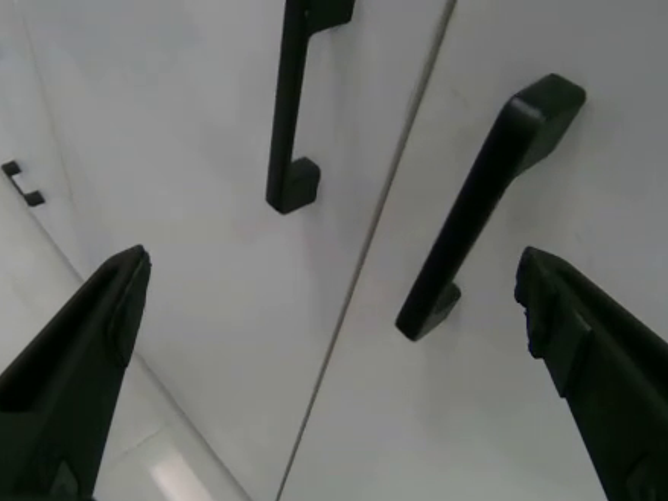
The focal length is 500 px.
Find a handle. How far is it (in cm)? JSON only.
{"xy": [536, 116], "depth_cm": 10.8}
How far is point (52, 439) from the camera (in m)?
0.076
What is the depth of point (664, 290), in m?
0.121
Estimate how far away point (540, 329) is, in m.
0.109
